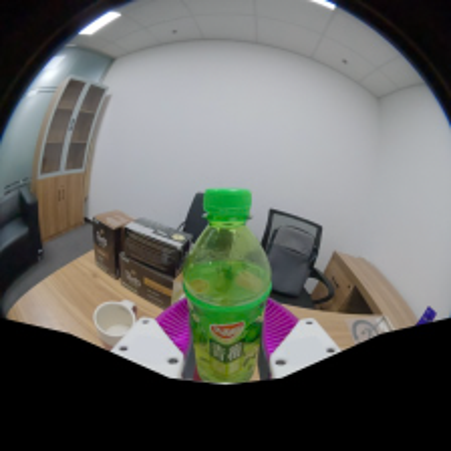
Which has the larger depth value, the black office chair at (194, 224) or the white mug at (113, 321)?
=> black office chair
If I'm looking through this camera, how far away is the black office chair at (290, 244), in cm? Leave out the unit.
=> 102.0
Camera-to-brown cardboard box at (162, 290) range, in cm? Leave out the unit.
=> 32.8
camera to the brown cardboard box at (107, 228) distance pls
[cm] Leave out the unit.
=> 32.9
